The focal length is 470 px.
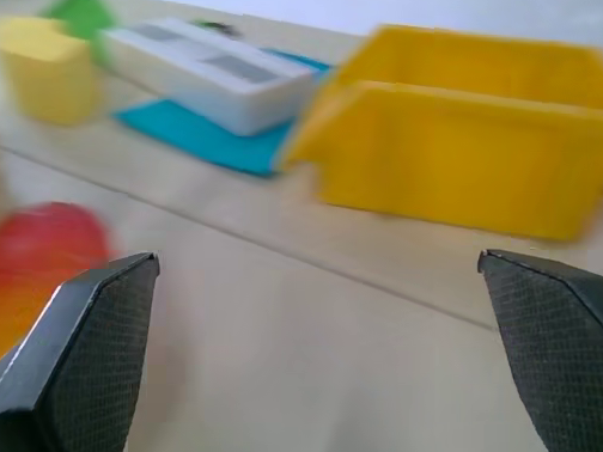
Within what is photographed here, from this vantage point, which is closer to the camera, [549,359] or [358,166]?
[549,359]

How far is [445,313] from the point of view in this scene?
0.750ft

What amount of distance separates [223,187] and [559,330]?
25.5cm

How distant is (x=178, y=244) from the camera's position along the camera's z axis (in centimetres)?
25.9

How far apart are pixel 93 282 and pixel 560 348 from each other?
7.4cm

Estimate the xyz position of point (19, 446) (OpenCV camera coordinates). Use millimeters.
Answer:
(-33, 26, 53)

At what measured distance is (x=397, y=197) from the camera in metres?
0.28

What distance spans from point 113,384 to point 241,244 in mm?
193

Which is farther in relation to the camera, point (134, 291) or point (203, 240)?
point (203, 240)

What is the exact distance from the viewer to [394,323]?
22.1 cm

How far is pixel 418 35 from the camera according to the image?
0.34 meters

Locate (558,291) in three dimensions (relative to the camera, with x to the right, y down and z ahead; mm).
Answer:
(41, 10, 77)

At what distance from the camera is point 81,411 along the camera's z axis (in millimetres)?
61

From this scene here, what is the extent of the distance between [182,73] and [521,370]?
1.160 ft

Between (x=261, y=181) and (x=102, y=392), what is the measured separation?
0.26 metres

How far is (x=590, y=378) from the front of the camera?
6.8 cm

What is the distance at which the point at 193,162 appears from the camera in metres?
0.33

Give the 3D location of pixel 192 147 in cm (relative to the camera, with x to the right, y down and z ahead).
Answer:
(-7.9, -5.7, 34.2)

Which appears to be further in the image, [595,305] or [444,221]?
[444,221]

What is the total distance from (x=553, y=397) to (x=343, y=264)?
17.9cm

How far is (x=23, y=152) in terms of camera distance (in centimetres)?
32.8
